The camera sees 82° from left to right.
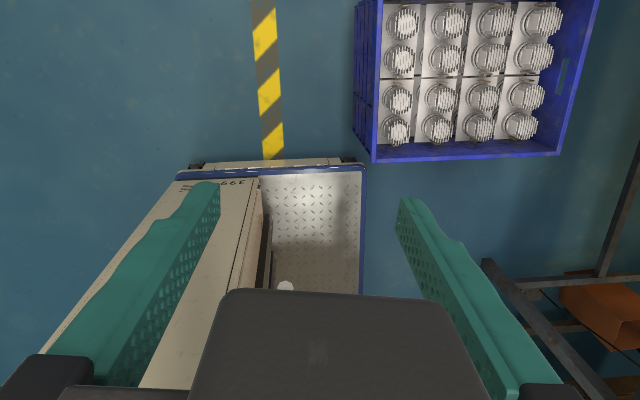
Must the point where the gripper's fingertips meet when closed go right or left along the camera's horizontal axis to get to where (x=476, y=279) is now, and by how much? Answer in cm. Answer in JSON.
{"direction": "right", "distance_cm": 5.2}

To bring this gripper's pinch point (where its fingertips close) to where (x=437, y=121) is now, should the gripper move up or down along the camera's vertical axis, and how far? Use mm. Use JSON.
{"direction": "up", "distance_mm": 212}

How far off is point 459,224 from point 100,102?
1.339 metres

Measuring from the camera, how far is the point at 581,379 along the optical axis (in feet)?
3.293

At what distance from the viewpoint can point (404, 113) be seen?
102.4cm

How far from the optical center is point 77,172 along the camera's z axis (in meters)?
1.241

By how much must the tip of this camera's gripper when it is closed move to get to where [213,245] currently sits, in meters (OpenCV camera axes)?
(-0.210, 0.089, 0.570)

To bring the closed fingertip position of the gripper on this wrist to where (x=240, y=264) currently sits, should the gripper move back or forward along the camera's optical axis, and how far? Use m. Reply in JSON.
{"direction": "forward", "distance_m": 0.516}

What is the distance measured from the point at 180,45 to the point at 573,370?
58.33 inches

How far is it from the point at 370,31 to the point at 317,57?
0.273 metres

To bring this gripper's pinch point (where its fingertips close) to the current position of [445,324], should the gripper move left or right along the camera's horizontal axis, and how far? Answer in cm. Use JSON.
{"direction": "right", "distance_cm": 2.0}

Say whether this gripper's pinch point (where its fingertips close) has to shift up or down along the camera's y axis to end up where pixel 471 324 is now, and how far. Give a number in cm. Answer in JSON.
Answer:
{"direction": "down", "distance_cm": 2.9}

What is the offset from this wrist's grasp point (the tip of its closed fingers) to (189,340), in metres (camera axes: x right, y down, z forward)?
(-0.177, 0.192, 0.340)

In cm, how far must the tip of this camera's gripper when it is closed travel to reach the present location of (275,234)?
106.4

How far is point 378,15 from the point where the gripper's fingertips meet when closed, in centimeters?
78.2

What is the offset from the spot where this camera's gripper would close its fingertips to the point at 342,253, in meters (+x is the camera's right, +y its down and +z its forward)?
(0.082, 0.182, 1.100)

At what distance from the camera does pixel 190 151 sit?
4.076ft

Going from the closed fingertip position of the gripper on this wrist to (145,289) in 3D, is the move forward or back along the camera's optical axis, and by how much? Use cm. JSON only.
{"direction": "back", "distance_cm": 7.4}

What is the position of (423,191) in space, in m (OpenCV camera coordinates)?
(0.388, -0.032, 1.374)

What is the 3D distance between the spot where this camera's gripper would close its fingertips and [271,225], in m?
0.947
